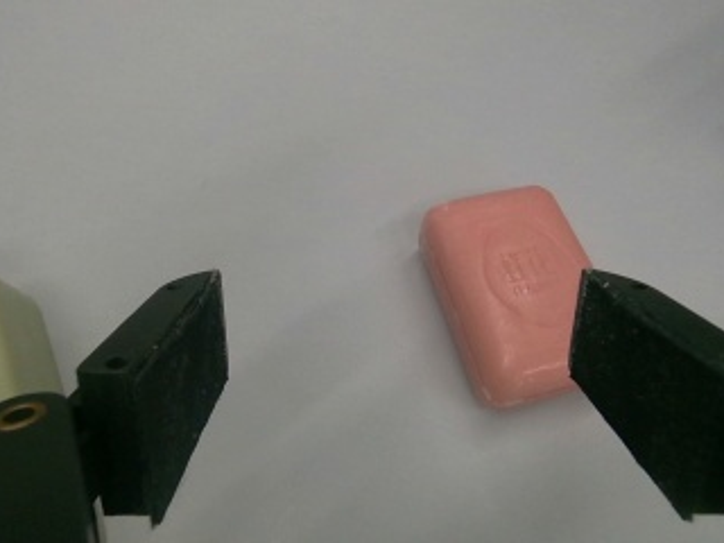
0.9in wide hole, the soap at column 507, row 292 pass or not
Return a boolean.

False

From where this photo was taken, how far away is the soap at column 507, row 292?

167mm

